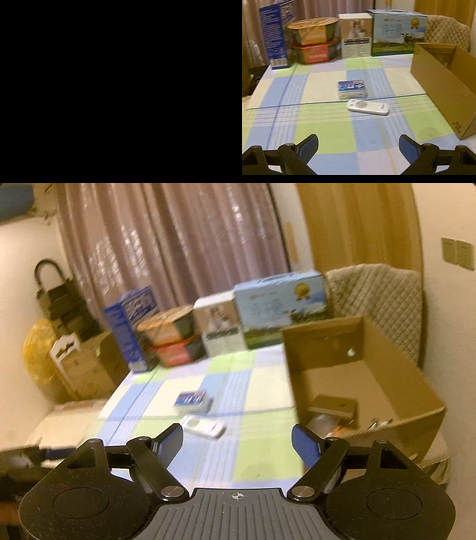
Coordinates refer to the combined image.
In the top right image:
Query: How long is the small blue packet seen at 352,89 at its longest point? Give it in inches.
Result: Approximately 3.1in.
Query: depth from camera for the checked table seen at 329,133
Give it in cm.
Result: 36.1cm from the camera.
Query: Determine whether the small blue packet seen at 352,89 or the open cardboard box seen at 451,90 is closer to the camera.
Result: The open cardboard box, it seems.
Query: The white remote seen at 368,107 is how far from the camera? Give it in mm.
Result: The camera is 415mm from the white remote seen at 368,107.
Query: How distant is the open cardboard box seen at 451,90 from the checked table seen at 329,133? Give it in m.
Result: The distance is about 0.327m.
